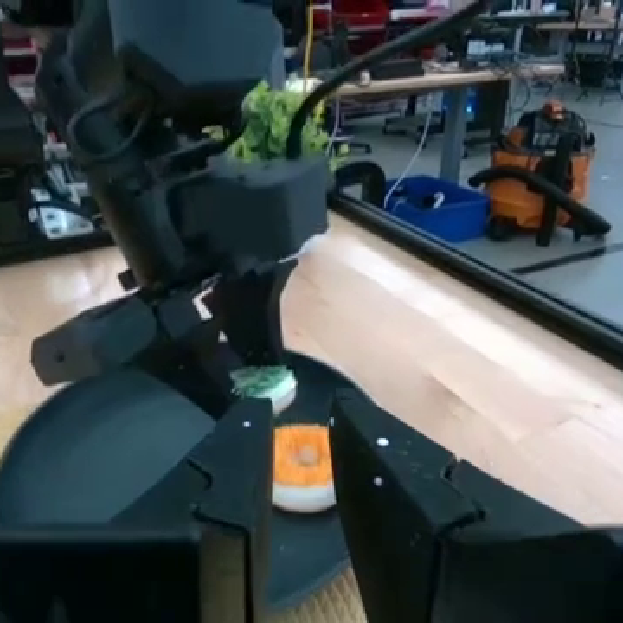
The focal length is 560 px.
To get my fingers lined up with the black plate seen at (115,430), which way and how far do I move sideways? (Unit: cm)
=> Left by 8.5 cm.
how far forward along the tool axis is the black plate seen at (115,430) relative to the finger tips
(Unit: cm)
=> 17.7 cm.
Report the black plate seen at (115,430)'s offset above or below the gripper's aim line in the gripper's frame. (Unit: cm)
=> Down by 11.6 cm.
